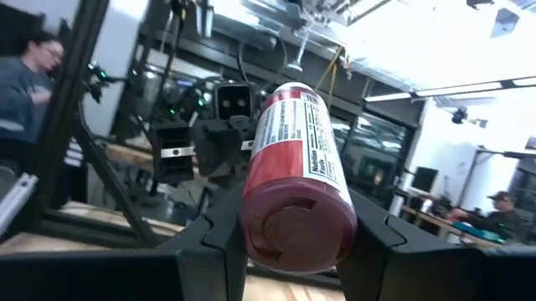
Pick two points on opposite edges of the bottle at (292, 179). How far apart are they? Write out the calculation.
Actual size ≈ 3.2 cm
Edge pixels: (243, 192), (342, 167)
Apparent size = √((342 - 243)² + (192 - 167)²) = 102 px
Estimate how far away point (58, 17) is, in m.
3.161
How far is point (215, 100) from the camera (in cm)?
32.2
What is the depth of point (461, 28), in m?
2.993
